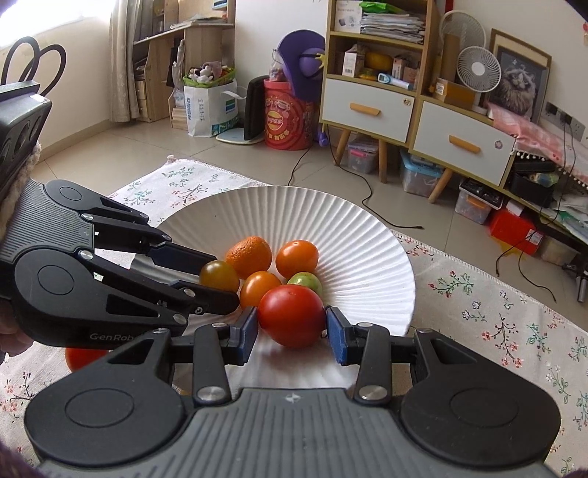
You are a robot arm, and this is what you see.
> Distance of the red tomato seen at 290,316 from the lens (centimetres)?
about 13.3 cm
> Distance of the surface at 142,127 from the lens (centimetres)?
about 166.9 cm
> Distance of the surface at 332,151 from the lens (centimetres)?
about 114.7 cm
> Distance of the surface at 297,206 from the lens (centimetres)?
about 25.9 cm
